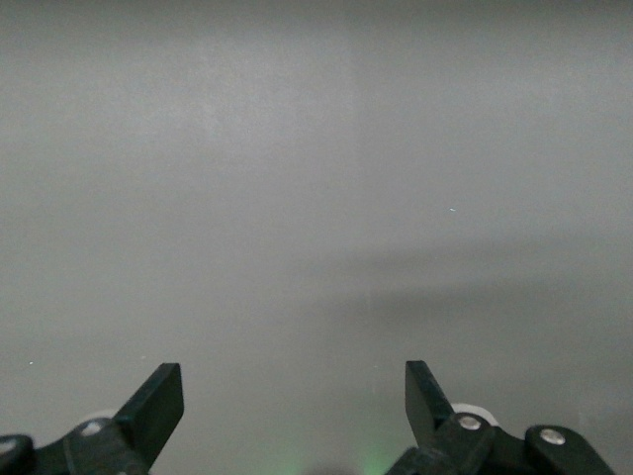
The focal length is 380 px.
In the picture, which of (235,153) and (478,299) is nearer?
(235,153)

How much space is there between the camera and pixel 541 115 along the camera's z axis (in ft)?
1.830

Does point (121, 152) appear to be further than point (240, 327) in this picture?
No

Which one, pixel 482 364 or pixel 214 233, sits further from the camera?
pixel 482 364

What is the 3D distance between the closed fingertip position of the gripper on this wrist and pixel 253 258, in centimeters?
44.5

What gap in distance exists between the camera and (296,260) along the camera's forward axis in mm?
599

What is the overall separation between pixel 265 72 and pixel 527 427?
725 millimetres

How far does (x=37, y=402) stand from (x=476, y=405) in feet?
2.457

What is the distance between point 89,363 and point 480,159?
705 millimetres

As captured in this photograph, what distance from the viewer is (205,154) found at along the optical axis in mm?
566

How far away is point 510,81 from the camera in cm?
54.8

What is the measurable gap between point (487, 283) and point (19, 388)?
2.604ft

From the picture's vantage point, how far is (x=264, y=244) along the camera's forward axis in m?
0.594

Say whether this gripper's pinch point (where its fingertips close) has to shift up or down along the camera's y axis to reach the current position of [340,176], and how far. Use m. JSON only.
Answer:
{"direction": "up", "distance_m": 0.159}

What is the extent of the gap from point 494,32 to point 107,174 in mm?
597

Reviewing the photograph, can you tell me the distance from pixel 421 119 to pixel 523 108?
0.150 m

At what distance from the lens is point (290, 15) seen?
52.8 centimetres

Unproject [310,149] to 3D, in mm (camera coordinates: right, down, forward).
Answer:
(-14, -135, 565)

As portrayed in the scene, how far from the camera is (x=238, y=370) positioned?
63.7 cm

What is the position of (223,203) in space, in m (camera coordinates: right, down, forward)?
(-0.146, -0.058, 0.580)

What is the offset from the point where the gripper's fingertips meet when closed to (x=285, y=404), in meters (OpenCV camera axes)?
(-0.048, 0.214, 0.486)

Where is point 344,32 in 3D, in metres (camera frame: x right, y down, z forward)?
(0.035, -0.293, 0.533)

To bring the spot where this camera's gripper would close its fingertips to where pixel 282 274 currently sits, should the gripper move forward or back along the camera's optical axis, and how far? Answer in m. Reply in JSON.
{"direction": "forward", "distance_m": 0.440}

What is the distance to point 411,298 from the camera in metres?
0.614

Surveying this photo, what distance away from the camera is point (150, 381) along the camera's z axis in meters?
0.133
